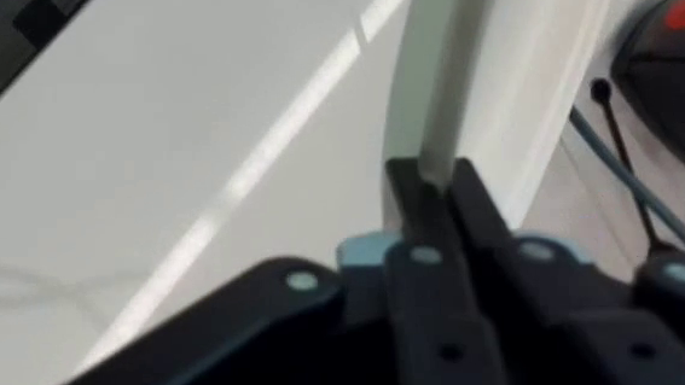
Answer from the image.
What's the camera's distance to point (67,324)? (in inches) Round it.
23in
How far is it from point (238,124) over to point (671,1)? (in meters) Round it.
0.39m
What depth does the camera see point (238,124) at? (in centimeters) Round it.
62cm
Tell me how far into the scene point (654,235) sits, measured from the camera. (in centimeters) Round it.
80cm
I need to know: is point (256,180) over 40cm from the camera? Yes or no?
yes
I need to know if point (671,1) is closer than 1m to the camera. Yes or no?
yes
